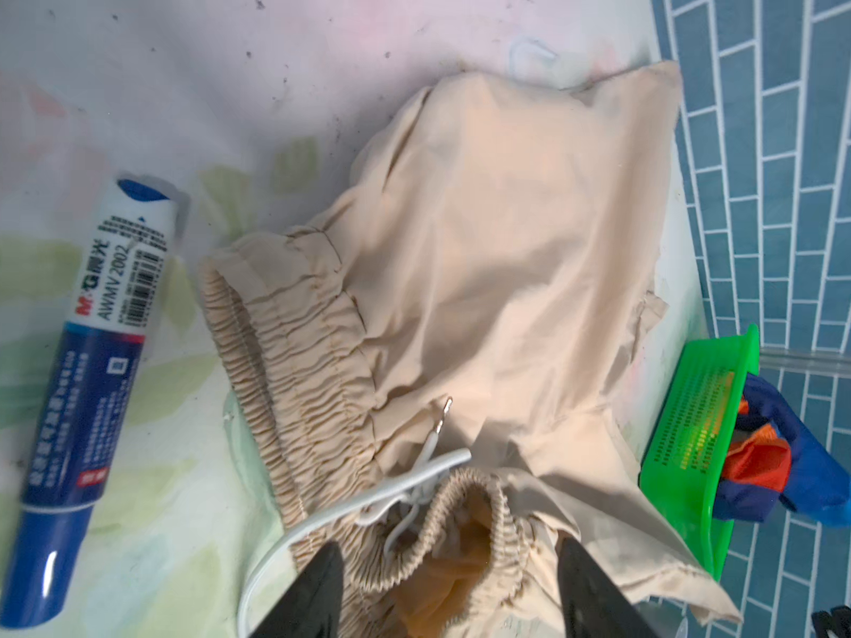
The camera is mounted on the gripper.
(1) how should u move the fingers to reach the blue pen near 83,386 (side, height, depth)
[A] left by 110 millimetres; up by 29 millimetres; forward by 32 millimetres
[B] right by 110 millimetres; down by 29 millimetres; forward by 32 millimetres
[C] left by 110 millimetres; down by 29 millimetres; forward by 32 millimetres
[D] right by 110 millimetres; up by 29 millimetres; forward by 32 millimetres
Solution: A
